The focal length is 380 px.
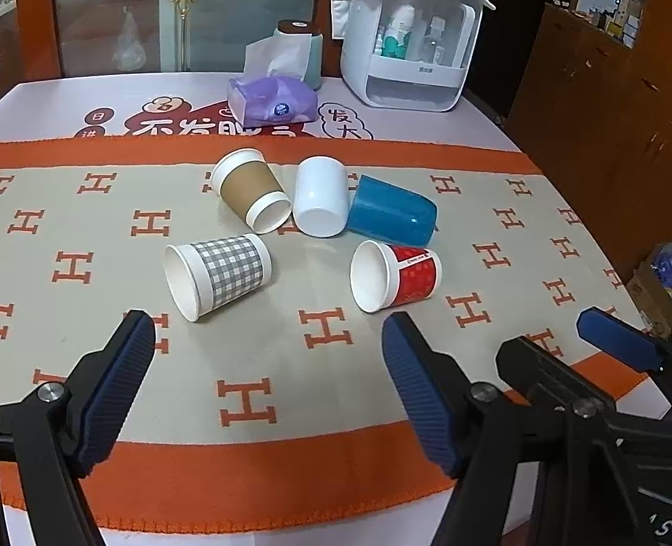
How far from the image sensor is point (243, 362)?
34.0 centimetres

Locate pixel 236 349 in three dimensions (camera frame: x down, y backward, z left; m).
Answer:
(0.075, -0.347, 0.092)

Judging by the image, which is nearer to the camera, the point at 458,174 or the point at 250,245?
the point at 250,245

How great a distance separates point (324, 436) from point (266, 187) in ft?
0.900

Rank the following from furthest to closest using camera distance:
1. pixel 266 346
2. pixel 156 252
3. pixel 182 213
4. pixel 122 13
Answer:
1. pixel 122 13
2. pixel 182 213
3. pixel 156 252
4. pixel 266 346

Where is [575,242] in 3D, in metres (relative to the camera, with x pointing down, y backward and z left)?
(-0.035, -0.583, -0.437)

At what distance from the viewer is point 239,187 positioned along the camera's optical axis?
41.7cm

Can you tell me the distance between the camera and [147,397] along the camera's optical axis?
0.961ft

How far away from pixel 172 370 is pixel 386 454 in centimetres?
20.7

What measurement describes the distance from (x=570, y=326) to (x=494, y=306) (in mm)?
136

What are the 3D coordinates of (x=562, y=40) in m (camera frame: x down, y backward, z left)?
(-1.302, -1.683, -1.475)

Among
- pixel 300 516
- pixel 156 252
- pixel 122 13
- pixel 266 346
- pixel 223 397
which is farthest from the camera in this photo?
pixel 122 13

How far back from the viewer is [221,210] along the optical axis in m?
0.456

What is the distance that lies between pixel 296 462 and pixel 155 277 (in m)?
0.239

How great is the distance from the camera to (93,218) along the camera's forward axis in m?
0.398

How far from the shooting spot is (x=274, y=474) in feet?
0.922

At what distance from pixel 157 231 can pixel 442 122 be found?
0.640 m

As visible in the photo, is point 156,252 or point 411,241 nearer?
point 156,252

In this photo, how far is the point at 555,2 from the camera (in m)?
1.683

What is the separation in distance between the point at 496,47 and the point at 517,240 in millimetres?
2995

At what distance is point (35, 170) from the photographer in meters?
0.422

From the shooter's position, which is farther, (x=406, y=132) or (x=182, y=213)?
(x=406, y=132)

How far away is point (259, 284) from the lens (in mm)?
372
